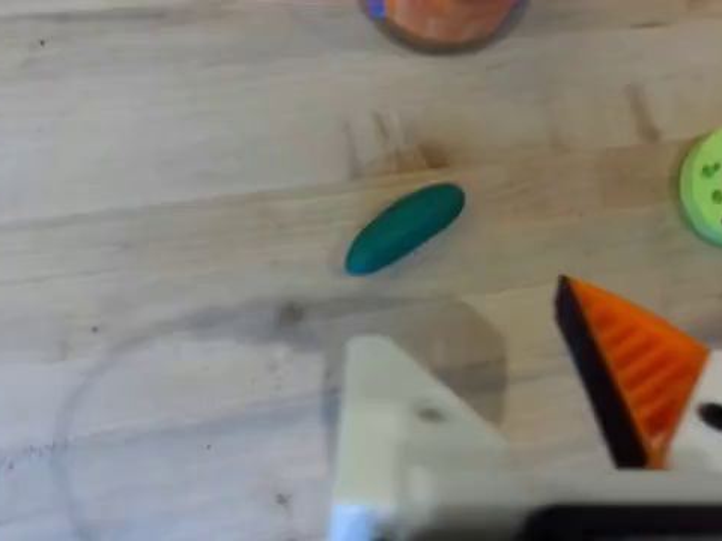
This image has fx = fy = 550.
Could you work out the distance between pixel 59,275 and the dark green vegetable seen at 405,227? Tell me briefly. 22.6 cm or so.
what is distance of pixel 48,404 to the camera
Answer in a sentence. The camera is 35.4 cm from pixel 48,404.
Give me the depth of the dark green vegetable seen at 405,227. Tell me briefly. Looks like 35.2 cm.
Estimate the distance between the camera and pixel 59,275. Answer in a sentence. That's 36.3 cm.
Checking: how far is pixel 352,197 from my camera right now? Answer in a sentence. That's 38.4 cm.
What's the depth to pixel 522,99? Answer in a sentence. Its depth is about 40.1 cm.
